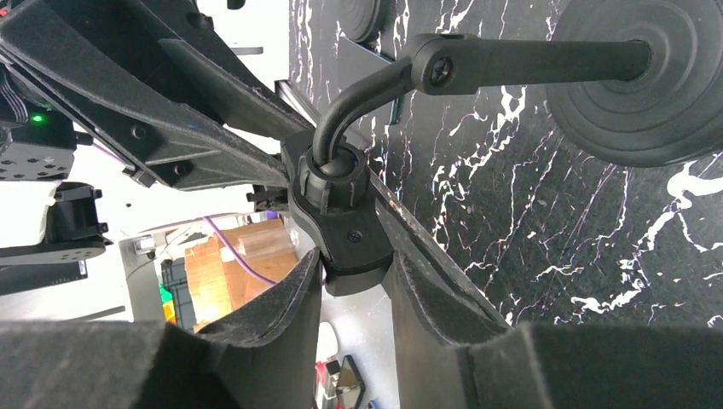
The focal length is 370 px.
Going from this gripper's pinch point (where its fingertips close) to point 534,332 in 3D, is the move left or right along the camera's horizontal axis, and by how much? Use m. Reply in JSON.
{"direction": "right", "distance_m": 0.017}

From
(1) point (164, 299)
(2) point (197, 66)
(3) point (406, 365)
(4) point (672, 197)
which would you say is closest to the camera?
(3) point (406, 365)

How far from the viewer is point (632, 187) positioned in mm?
215

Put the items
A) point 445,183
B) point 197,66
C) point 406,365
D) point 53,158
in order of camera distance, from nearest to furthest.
point 406,365, point 197,66, point 53,158, point 445,183

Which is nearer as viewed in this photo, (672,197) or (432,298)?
(432,298)

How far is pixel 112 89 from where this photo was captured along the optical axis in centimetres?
15.1

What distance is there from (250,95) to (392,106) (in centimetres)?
26.3

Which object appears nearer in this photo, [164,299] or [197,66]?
[197,66]

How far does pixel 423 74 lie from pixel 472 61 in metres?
0.019

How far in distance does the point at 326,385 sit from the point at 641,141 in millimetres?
829

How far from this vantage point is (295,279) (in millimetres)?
107

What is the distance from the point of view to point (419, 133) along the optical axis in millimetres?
393

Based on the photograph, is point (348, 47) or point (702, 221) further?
point (348, 47)

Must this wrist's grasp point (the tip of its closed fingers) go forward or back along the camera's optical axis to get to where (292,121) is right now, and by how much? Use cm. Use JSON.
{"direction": "forward", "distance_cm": 3.2}

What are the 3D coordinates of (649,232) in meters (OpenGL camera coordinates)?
(0.167, -0.014, -0.211)

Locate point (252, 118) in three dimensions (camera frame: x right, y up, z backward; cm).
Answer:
(-5.7, 4.7, -19.1)

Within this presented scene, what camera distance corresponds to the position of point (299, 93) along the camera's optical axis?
0.714 m

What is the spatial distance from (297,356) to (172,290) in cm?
299.3

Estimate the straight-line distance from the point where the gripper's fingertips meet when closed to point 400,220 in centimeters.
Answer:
32.4

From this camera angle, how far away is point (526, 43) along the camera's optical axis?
0.142 meters

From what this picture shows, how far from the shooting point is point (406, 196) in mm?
442

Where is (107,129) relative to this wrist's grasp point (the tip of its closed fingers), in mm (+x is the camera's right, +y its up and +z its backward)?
(-118, 57, -22)

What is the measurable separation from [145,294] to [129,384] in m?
1.172

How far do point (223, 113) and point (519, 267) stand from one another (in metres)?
0.253

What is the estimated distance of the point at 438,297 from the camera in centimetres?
9.4

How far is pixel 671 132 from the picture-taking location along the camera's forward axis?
18.0cm

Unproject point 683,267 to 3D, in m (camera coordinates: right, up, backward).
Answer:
(0.176, -0.032, -0.200)
